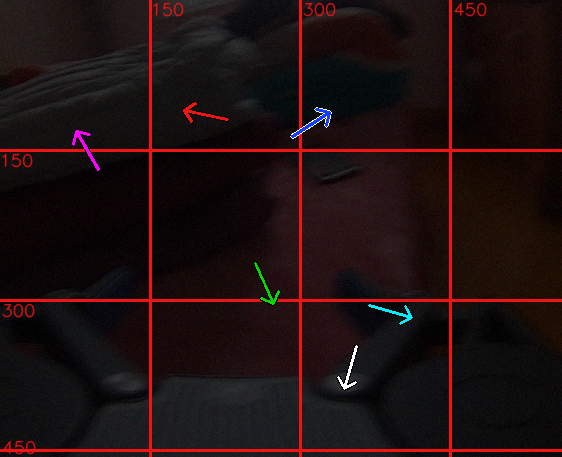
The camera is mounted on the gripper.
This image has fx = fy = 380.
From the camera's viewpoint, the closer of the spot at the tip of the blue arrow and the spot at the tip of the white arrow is the spot at the tip of the white arrow.
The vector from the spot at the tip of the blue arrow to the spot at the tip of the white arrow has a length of 0.666 m.
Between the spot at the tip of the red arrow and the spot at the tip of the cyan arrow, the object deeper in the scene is the spot at the tip of the red arrow.
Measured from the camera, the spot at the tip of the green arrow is 0.292 m away.
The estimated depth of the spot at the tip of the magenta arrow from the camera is 0.291 m.
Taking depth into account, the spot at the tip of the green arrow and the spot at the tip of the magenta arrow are 0.228 m apart.
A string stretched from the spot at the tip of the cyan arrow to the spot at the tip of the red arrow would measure 0.281 m.
